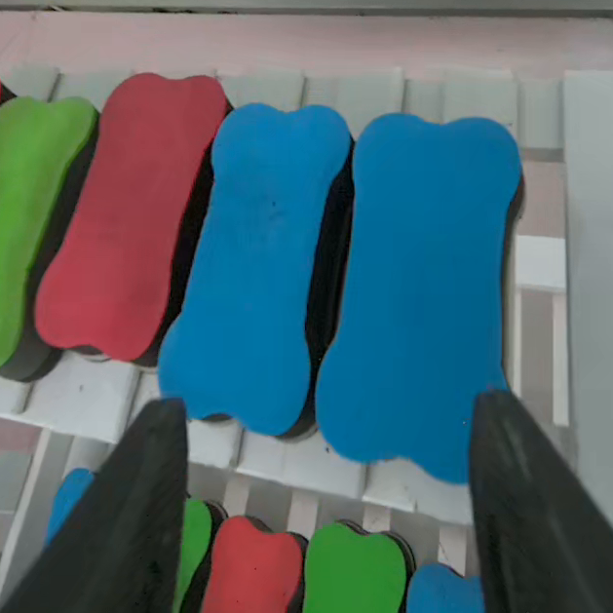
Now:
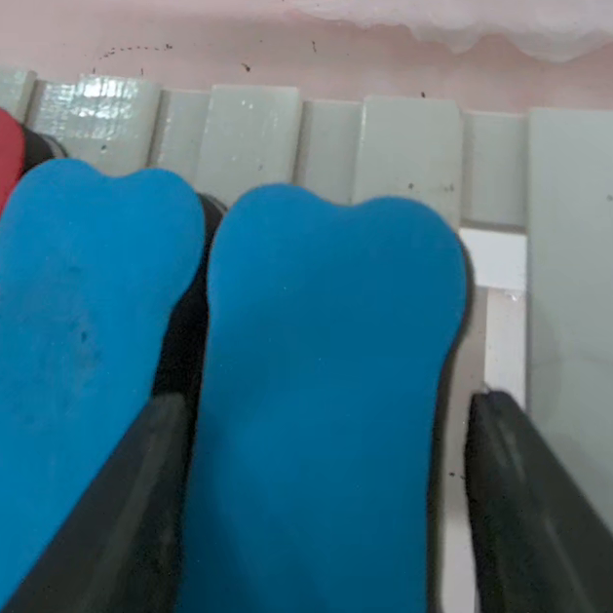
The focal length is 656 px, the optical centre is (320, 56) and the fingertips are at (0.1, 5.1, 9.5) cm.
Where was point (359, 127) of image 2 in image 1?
[444, 95]
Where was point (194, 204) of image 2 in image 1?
[340, 124]
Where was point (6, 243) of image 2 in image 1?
[219, 152]
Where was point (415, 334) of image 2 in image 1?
[488, 196]
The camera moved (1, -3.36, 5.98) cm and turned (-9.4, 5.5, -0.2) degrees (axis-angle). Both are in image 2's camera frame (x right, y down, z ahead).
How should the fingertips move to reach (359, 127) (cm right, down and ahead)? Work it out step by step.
In image 1: (444, 95)
Lens distortion: small
Without the rotation = (444, 95) rotated by (9.4, -5.5, 0.2) degrees = (380, -12)
Shift in y = -12 - 127 = -139 px
Pixels from centre = -12 - 56 = -68 px
Depth = (focal length × move down - pixels from centre × move ahead) / shift = (656 × (-3.36) - (-68) × 5.98) / (-139) = (-2204.16 - (-406.64)) / (-139) = -1797.52 / (-139) = 12.9 cm
Right of the camera = (x - centre x) × depth / focal length = (359 - 320) × 12.9 / 656 = 0.8 cm
Down from the camera = (y - centre y) × depth / focal length = (127 - 56) × 12.9 / 656 = 1.4 cm
From the fingertips = (right, down, depth) - fingertips = (0.8, 1.4, 12.9) - (0.1, 5.1, 9.5) = (0.7, -3.7, 3.4) cm
Is that point where the fingertips would close? no
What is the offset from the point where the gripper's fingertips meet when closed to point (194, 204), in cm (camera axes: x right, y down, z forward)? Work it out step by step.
In image 1: (340, 124)
Lens distortion: small
Without the rotation = (340, 124) rotated by (9.4, -5.5, 0.2) degrees = (277, 16)
Shift in y = 16 - 204 = -188 px
Pixels from centre = 16 - 56 = -40 px
Depth = (focal length × move down - pixels from centre × move ahead) / shift = (656 × (-3.36) - (-40) × 5.98) / (-188) = (-2204.16 - (-239.2)) / (-188) = -1964.96 / (-188) = 10.5 cm
Right of the camera = (x - centre x) × depth / focal length = (194 - 320) × 10.5 / 656 = -2.0 cm
Down from the camera = (y - centre y) × depth / focal length = (204 - 56) × 10.5 / 656 = 2.4 cm
From the fingertips = (right, down, depth) - fingertips = (-2.0, 2.4, 10.5) - (0.1, 5.1, 9.5) = (-2.1, -2.7, 1.0) cm
Is that point where the fingertips would close? no
